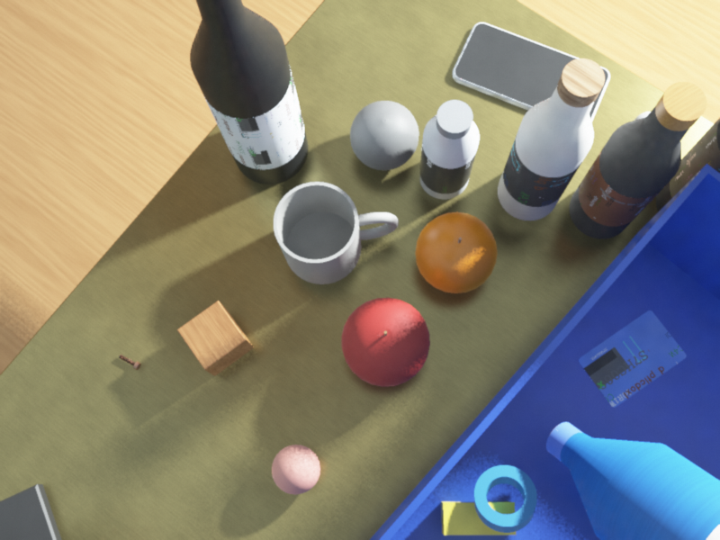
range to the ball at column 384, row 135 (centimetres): 74.0
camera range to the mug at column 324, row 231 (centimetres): 78.1
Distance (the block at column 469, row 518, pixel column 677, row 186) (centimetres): 35.0
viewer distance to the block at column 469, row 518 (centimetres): 68.1
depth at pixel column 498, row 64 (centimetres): 81.6
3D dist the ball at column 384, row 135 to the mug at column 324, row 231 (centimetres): 11.2
